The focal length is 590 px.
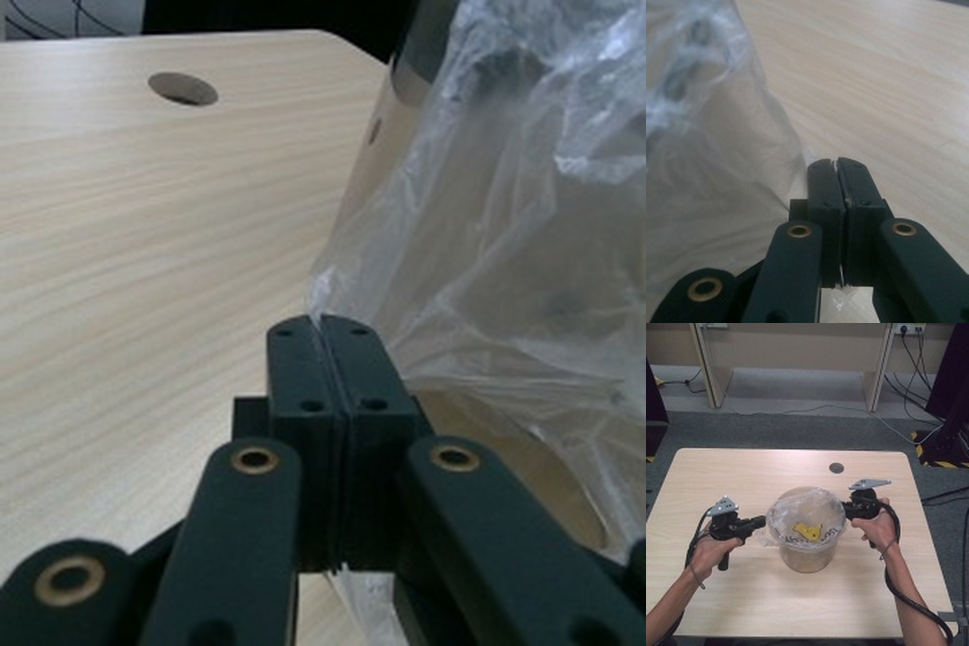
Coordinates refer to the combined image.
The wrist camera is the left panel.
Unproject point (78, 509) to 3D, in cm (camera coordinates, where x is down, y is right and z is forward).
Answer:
(5.8, -7.6, 17.5)

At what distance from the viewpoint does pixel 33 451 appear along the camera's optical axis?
0.18 m

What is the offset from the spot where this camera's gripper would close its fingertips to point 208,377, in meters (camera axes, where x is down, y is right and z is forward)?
(0.014, -0.045, 0.115)

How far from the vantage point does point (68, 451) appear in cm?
18.7

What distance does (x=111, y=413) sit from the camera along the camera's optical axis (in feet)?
0.67

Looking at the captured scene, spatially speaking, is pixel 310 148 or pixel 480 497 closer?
pixel 480 497

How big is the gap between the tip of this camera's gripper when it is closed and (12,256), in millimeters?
184

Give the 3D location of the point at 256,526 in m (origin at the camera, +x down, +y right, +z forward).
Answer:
(0.021, -0.007, 0.060)

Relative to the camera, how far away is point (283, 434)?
0.261ft

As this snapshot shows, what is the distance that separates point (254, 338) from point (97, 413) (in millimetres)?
77

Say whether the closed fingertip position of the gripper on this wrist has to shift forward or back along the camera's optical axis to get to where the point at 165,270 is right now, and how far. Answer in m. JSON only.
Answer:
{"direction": "forward", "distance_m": 0.150}

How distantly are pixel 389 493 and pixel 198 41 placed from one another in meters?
0.48

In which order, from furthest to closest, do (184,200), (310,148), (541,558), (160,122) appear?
(310,148), (160,122), (184,200), (541,558)

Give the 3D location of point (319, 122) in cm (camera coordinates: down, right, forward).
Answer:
(-14.9, -0.4, 43.5)

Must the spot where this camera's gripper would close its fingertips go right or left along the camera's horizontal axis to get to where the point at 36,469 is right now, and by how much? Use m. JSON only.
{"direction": "left", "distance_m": 0.091}

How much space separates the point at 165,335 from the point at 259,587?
7.67 inches

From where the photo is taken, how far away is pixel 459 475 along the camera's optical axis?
70 millimetres

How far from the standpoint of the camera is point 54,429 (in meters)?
0.19

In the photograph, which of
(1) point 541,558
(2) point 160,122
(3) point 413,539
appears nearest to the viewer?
(1) point 541,558

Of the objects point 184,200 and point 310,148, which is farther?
point 310,148

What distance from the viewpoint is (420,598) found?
75mm

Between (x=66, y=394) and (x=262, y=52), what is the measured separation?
39.9 cm

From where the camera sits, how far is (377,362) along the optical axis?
96 millimetres

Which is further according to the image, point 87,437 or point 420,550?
point 87,437

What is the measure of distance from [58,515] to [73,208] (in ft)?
0.52

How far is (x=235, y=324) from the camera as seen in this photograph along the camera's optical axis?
0.836 ft
